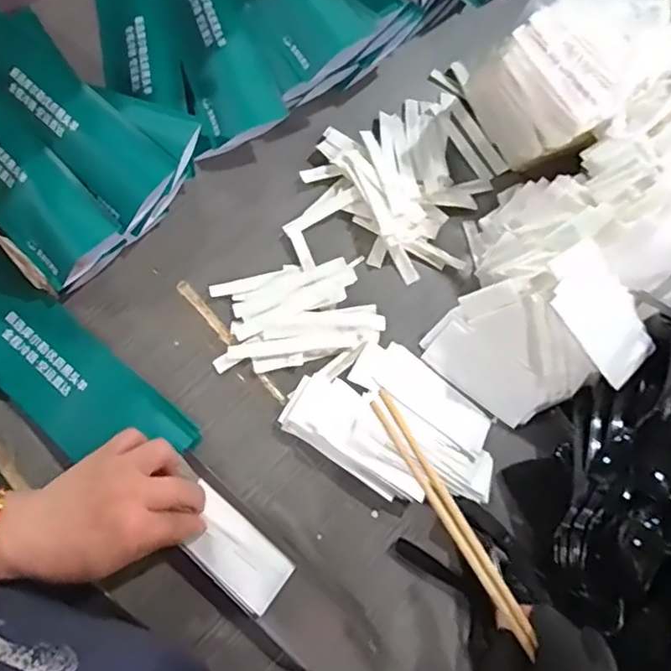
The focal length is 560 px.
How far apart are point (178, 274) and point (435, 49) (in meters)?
0.35

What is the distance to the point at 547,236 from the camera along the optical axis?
1.570 feet

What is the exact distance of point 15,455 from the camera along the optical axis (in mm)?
439

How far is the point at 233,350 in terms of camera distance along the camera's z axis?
47.8 cm

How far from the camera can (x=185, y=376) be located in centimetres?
47.0

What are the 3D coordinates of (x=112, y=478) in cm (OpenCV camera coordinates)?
(-15.5, 9.7, 38.2)

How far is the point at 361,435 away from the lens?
18.27 inches

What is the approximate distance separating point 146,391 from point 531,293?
0.31 meters

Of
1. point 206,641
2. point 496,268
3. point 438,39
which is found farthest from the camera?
point 438,39

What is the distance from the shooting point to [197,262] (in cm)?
48.9

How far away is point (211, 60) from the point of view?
493 mm

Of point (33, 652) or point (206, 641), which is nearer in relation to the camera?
point (33, 652)

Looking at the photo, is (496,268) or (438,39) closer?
(496,268)

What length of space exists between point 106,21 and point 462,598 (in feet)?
2.00

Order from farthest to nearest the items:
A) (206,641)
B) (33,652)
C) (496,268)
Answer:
(496,268), (206,641), (33,652)

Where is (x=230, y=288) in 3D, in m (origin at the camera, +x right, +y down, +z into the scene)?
(-0.096, -0.043, 0.486)

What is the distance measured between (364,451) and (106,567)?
0.20 m

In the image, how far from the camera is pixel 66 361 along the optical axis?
44.6 cm

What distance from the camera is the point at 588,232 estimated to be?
0.46 metres

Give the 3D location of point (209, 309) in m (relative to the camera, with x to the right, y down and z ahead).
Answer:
(-0.114, -0.025, 0.485)

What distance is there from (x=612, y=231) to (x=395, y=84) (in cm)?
24.5

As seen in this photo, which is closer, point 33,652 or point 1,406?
point 33,652

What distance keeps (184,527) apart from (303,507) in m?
0.10
